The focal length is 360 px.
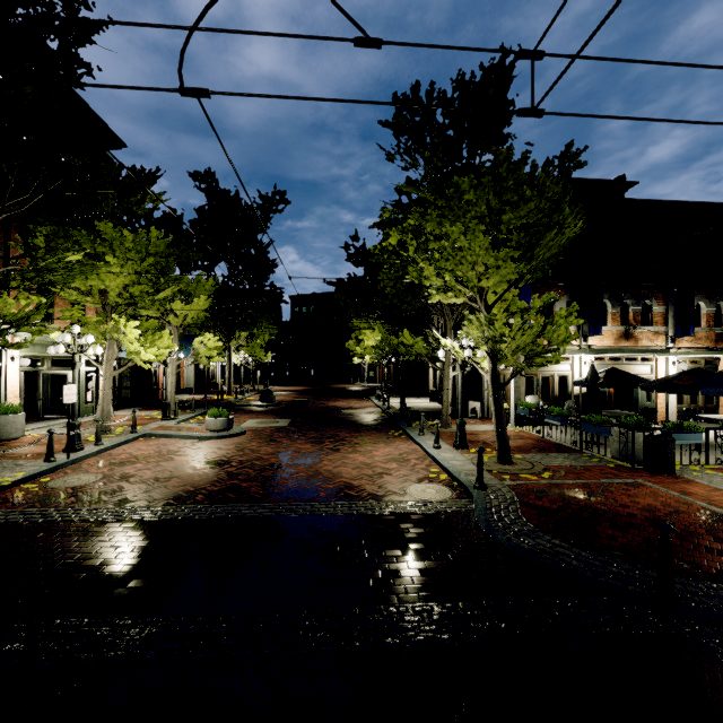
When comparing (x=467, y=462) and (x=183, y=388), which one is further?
(x=183, y=388)

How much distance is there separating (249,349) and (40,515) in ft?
107

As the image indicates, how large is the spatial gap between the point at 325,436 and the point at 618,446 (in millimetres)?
9199

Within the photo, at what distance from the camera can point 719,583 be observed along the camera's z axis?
450 centimetres

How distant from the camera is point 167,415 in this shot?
16312mm

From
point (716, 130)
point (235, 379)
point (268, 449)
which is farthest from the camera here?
point (716, 130)

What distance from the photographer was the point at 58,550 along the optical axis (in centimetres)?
524

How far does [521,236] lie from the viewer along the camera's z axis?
798cm

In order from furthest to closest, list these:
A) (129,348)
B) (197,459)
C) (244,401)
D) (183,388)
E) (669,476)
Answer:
1. (183,388)
2. (244,401)
3. (129,348)
4. (197,459)
5. (669,476)

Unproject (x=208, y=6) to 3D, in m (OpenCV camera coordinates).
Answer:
(-1.01, -2.33, 2.38)

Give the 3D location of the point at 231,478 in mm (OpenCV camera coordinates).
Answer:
(-3119, 2795, 8641)

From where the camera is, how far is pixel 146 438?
13.1m

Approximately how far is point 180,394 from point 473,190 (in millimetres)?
29255

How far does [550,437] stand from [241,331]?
22673 millimetres

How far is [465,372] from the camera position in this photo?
70.8 feet

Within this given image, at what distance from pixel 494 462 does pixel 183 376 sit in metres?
28.6

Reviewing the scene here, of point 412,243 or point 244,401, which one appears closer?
point 412,243

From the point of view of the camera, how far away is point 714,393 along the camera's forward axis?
10000mm

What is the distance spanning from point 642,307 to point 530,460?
11.3 m

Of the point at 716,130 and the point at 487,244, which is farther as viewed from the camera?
the point at 716,130

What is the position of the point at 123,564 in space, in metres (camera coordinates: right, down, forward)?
(-3.22, 2.75, 4.90)

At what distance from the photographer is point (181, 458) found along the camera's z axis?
10.5 metres

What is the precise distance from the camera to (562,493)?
7.42 metres
